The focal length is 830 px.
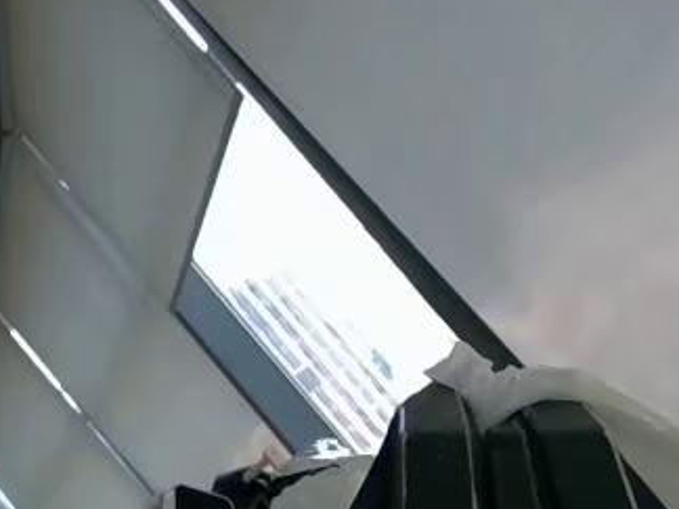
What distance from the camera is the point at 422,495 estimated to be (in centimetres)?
7.1

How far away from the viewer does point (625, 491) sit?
7.1 cm

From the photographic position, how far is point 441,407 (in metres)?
0.089

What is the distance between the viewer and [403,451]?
3.03 inches

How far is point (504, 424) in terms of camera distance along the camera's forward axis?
8.8cm

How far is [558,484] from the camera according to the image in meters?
0.072

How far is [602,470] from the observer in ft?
0.240
